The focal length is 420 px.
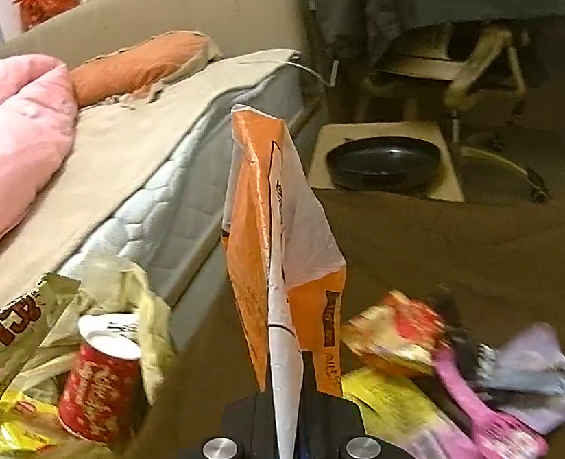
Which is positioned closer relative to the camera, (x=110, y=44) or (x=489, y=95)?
(x=489, y=95)

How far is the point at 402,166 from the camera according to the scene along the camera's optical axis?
866 mm

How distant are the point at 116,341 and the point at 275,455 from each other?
0.299m

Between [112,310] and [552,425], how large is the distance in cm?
38.8

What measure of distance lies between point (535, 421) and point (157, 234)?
0.501 m

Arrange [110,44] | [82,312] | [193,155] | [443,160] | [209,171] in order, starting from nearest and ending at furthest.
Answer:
[82,312] → [193,155] → [209,171] → [443,160] → [110,44]

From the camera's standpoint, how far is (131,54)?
44.19 inches

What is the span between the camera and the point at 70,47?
56.23 inches

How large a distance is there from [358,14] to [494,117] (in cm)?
54.2

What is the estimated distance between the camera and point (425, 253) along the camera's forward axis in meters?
0.365

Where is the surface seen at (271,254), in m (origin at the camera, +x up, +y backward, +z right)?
(-0.006, -0.106, -0.003)

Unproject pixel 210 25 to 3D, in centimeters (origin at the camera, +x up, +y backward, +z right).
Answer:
(64.4, -121.8, -22.5)

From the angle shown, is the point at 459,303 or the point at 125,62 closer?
the point at 459,303

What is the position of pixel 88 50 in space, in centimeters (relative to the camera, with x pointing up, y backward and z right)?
(69.7, -140.6, -73.8)

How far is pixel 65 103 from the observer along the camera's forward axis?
95.5cm

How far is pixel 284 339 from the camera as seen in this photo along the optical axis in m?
0.095

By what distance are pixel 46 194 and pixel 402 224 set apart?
575 millimetres

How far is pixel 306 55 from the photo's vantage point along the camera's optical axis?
1190 millimetres

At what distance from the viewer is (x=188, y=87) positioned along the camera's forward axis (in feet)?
3.254

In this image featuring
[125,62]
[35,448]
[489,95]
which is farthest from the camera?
[125,62]

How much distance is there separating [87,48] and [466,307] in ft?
5.271

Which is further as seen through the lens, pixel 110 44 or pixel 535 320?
pixel 110 44

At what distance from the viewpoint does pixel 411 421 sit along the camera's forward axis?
0.228 metres
